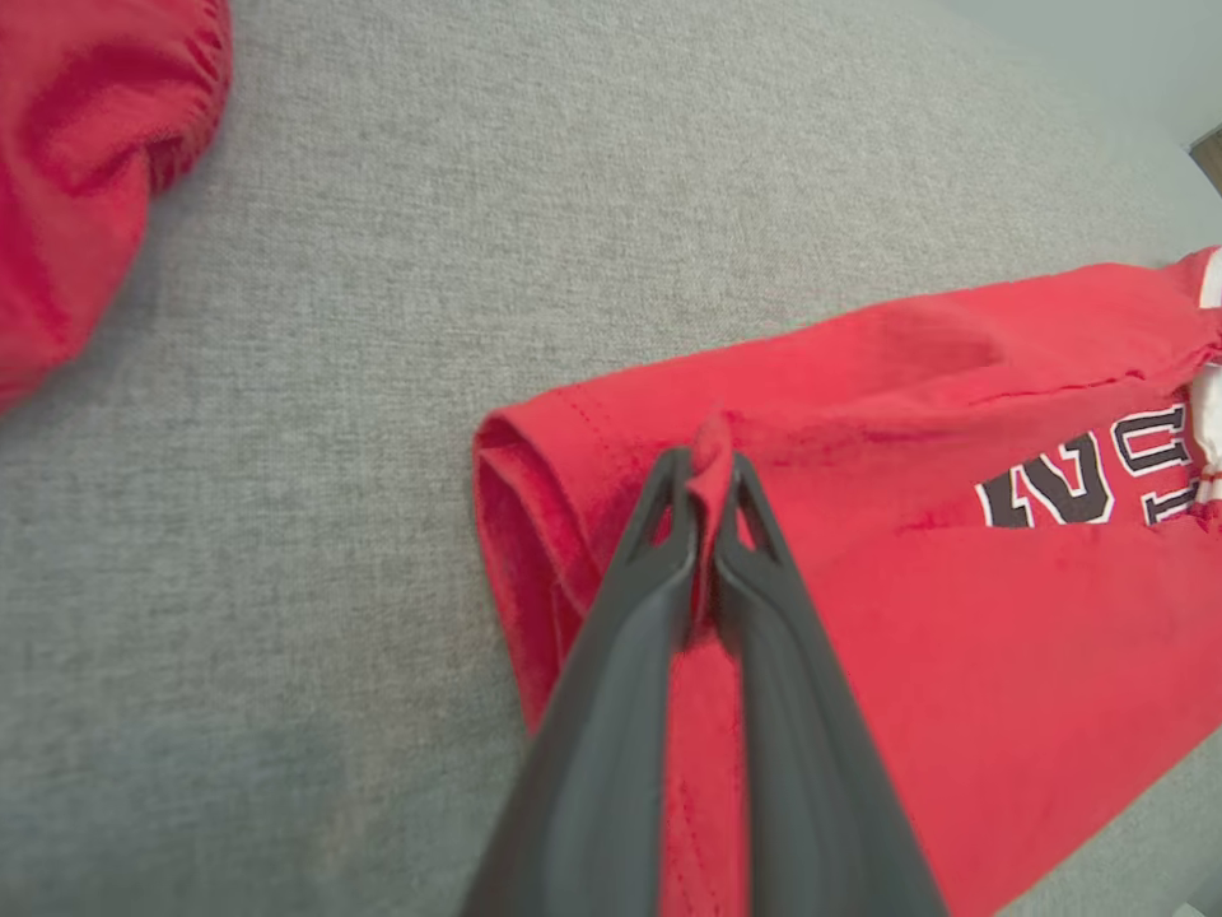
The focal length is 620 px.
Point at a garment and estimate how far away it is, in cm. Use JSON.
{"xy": [1076, 552], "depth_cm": 19.9}
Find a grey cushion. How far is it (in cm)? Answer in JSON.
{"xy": [527, 195], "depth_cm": 14.6}
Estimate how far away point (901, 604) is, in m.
0.160
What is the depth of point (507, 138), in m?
0.148
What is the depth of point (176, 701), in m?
0.089
